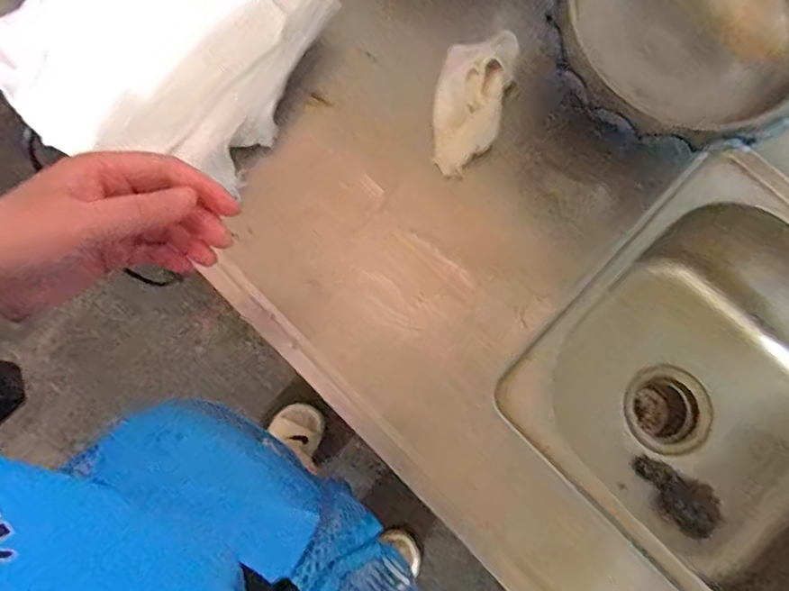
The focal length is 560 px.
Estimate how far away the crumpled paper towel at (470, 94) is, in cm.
54.0
